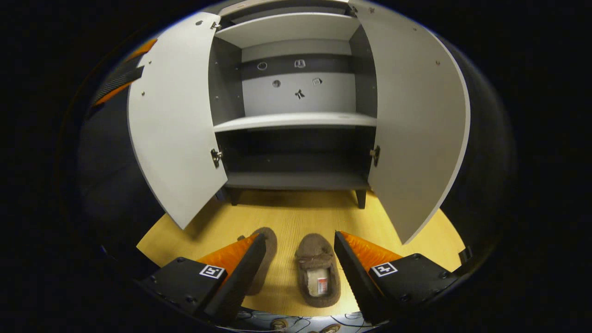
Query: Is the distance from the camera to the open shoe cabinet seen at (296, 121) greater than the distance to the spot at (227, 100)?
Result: No.
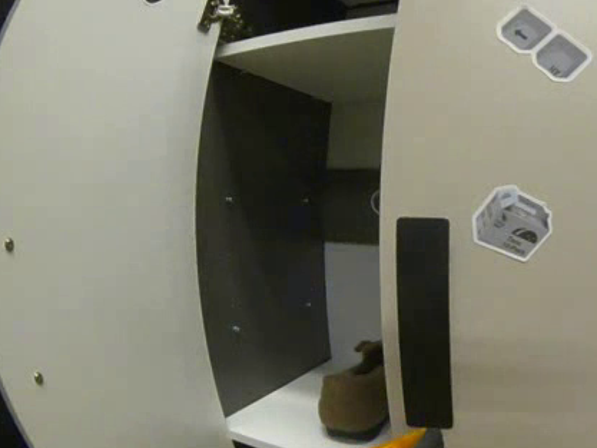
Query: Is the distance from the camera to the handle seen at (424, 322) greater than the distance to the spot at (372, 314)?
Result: No.
